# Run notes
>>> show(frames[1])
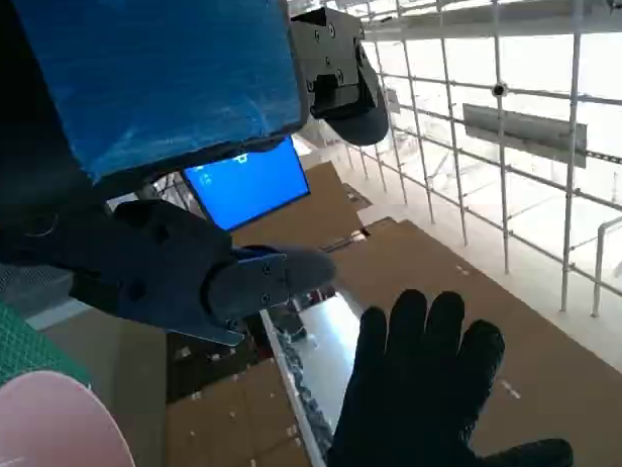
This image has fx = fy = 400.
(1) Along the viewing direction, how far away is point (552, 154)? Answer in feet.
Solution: approx. 9.2ft
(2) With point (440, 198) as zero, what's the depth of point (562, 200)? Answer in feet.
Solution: approx. -4.3ft
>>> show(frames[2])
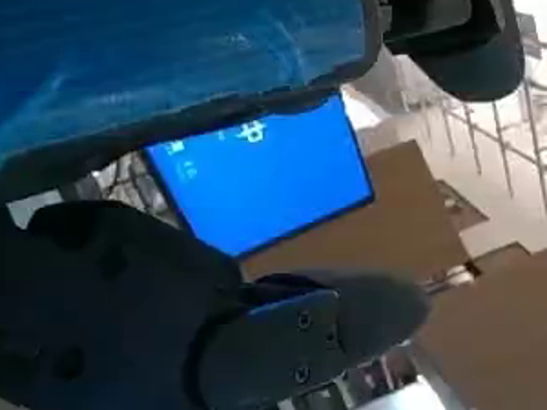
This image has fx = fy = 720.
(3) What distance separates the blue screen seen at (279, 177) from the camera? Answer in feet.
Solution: approx. 4.5ft
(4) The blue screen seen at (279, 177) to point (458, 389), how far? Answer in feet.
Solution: approx. 6.8ft
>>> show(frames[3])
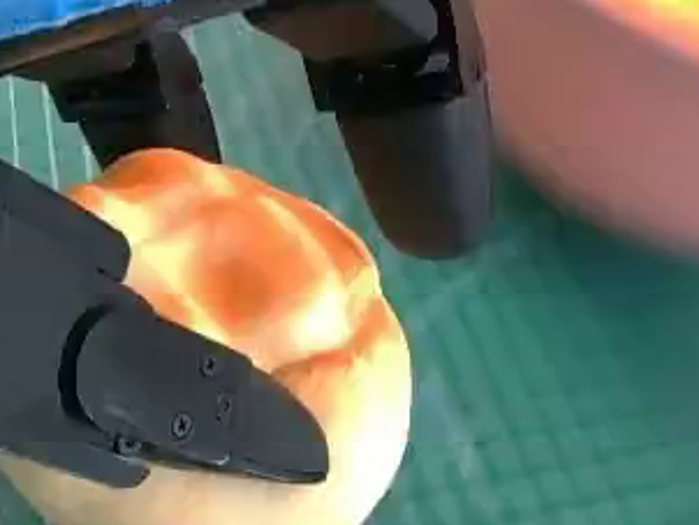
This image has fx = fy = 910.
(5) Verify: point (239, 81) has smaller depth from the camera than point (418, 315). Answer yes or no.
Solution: no
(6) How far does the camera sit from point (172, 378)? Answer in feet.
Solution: approx. 0.3ft
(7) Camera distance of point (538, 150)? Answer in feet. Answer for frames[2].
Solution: approx. 14.8ft
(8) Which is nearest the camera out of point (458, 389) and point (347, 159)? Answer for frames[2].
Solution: point (347, 159)
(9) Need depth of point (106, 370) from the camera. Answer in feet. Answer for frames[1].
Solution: approx. 8.5ft
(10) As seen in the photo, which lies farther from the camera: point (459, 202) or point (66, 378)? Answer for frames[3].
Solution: point (459, 202)
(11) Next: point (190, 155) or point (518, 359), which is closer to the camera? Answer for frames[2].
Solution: point (190, 155)
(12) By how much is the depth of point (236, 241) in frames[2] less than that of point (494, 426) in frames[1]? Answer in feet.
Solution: 2.4ft
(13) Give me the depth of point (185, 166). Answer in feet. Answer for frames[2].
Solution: approx. 4.2ft
